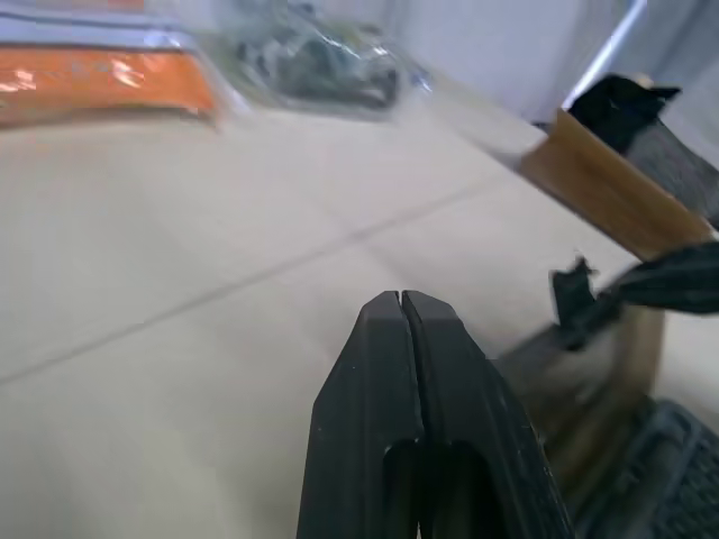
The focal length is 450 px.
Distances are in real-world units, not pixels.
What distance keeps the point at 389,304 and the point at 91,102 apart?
30.7cm

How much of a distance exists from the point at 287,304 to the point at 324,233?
0.08 meters

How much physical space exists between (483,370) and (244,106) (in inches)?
16.33

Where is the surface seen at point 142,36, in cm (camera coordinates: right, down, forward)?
(-15.7, -17.1, 31.7)

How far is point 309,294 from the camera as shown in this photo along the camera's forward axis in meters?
0.26

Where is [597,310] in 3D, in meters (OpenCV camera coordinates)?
(0.101, 0.017, 0.187)

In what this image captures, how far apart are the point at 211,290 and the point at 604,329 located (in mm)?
191

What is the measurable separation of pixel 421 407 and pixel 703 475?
0.27 meters

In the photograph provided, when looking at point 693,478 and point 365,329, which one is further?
point 693,478

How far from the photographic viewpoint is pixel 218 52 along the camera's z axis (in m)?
0.45

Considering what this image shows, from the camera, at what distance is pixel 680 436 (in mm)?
252

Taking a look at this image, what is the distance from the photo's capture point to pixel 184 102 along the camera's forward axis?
348mm

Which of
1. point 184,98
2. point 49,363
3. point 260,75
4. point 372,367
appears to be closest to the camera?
point 372,367

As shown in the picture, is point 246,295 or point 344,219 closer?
point 246,295

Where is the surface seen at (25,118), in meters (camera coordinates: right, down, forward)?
(-0.208, -0.096, 0.273)

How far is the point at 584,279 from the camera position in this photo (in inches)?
7.56

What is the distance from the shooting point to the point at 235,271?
0.25m

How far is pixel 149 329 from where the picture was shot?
0.21m

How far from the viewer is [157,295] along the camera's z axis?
222 mm

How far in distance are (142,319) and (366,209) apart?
7.55 inches

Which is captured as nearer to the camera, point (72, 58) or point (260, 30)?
point (72, 58)

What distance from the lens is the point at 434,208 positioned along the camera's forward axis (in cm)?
38.8

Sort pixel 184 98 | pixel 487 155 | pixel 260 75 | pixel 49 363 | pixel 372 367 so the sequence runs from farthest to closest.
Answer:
pixel 487 155, pixel 260 75, pixel 184 98, pixel 49 363, pixel 372 367
